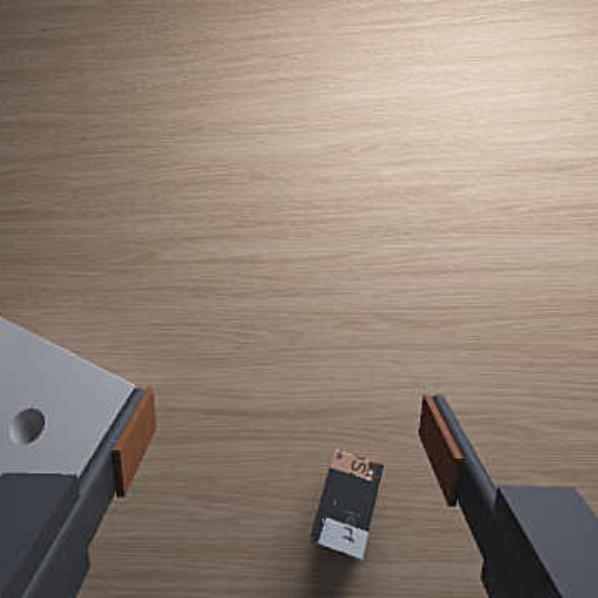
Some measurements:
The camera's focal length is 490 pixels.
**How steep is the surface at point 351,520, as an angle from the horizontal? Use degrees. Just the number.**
0

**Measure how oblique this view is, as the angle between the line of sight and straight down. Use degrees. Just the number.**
27

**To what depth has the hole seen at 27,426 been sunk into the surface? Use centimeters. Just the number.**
3.3

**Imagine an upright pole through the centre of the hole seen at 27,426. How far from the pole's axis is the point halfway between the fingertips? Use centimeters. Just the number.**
24.8

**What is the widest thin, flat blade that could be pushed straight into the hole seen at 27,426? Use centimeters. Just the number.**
3.0

